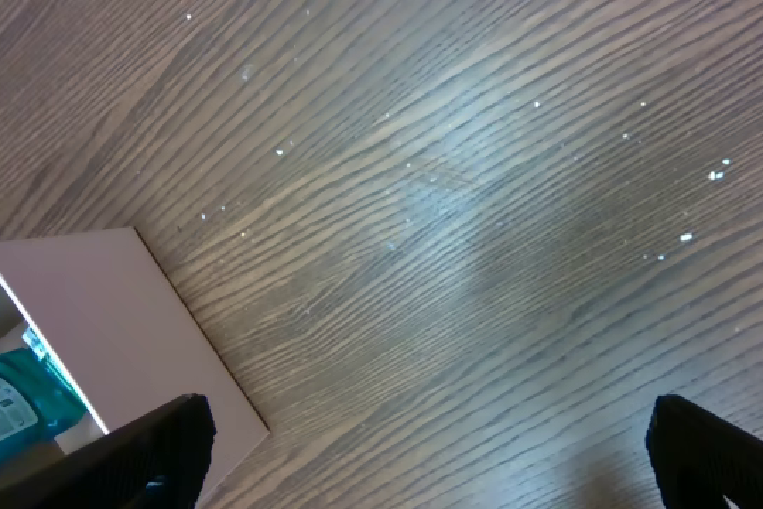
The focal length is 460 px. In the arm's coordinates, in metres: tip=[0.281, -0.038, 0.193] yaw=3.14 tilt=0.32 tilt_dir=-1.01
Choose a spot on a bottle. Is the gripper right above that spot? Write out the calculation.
Bottle: at (30, 407)
Spot straight below the gripper: (481, 257)
Gap right in the image ≈ -0.323 m
Gap up in the image ≈ -0.116 m
Image right, in the arm's axes = (cos(yaw), sin(yaw)) = (cos(3.14), sin(3.14)) = (-1.000, 0.002)
Image up, in the arm's axes = (-sin(yaw), cos(yaw)) = (-0.002, -1.000)
Move = gap right · image right + gap up · image up = -0.323 · (-1.000, 0.002) + (-0.116) · (-0.002, -1.000) = (0.323, 0.115) m
New position = tip + move = (0.281, -0.038) + (0.323, 0.115) = (0.604, 0.077) m
Length of the move = √(0.323² + 0.115²) = 0.343 m
Lined up (within 0.02 m)? 0.343 ≥ 0.02, so no
